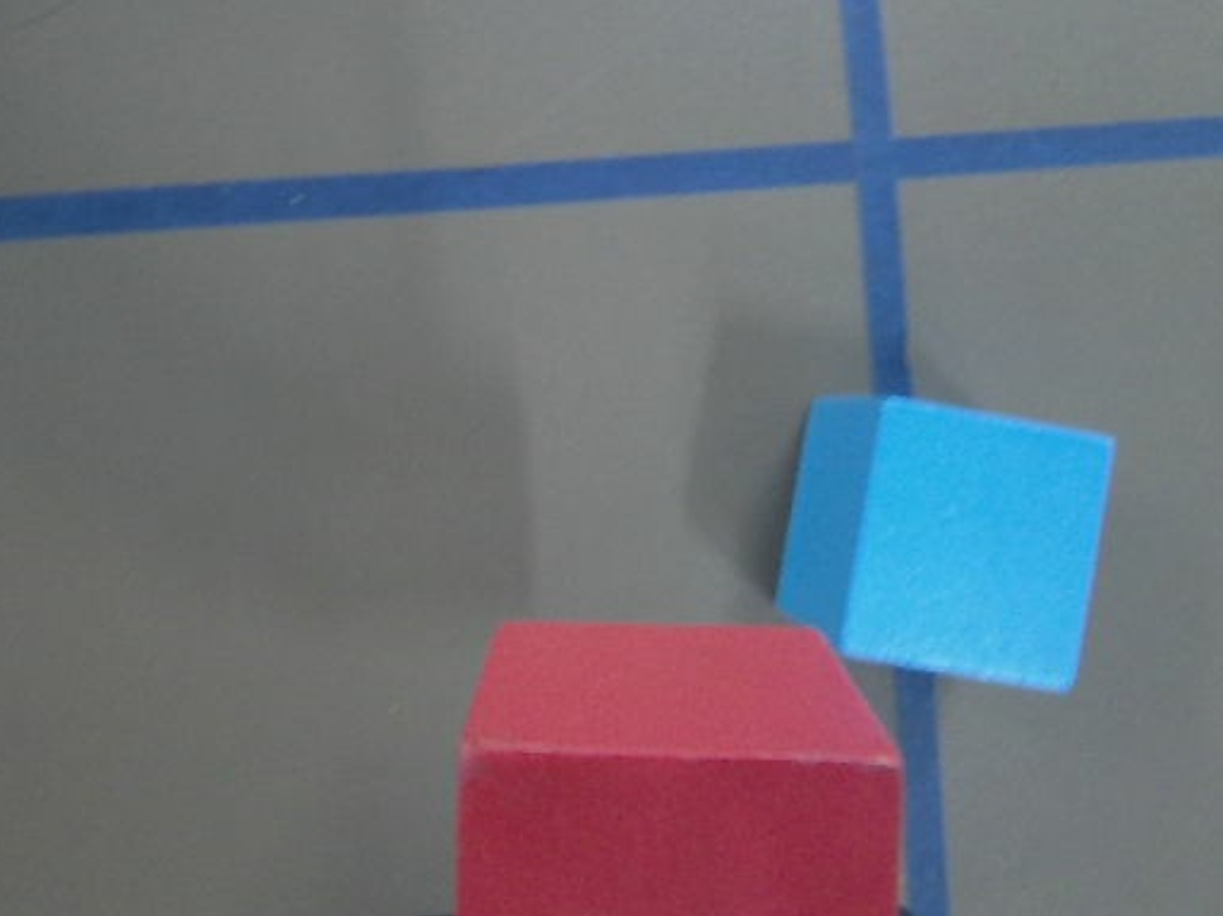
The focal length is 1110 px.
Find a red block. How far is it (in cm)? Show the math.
Location: (672, 780)
Edge pixels: (461, 779), (900, 779)
Size in the image = 900 - 461 = 439 px
Physical size: about 5.0 cm
Distance from the camera = focal length * physical size / size in the image = 1110 * 5.0 / 439 = 12.6 cm
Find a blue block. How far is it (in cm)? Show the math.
Location: (941, 552)
Edge pixels: (791, 512), (1093, 565)
Size in the image = sqrt((1093 - 791)^2 + (565 - 512)^2) = 307 px
Physical size: about 6.2 cm
Distance from the camera = focal length * physical size / size in the image = 1110 * 6.2 / 307 = 22.4 cm
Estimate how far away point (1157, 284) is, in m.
0.275
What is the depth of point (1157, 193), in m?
0.276
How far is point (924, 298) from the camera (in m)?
0.270
